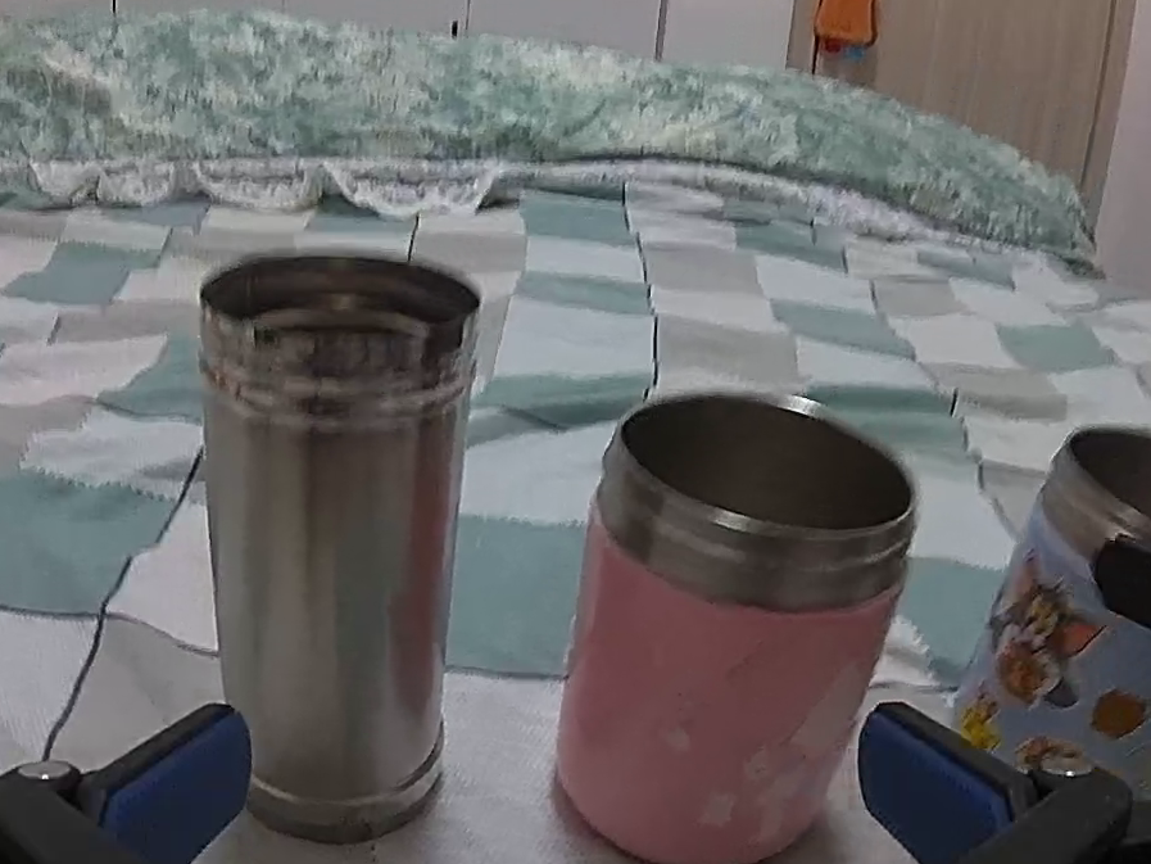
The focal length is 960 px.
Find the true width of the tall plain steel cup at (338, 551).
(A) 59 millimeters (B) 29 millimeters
(A) 59 millimeters
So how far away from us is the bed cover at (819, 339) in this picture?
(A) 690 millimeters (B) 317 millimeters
(A) 690 millimeters
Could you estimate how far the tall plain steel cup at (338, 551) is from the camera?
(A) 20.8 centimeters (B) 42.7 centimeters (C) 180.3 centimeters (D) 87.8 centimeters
(A) 20.8 centimeters
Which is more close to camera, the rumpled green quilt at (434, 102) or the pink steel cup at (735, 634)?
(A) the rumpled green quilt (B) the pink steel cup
(B) the pink steel cup
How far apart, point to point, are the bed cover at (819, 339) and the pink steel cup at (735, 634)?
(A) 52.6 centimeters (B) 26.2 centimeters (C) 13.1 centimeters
(A) 52.6 centimeters
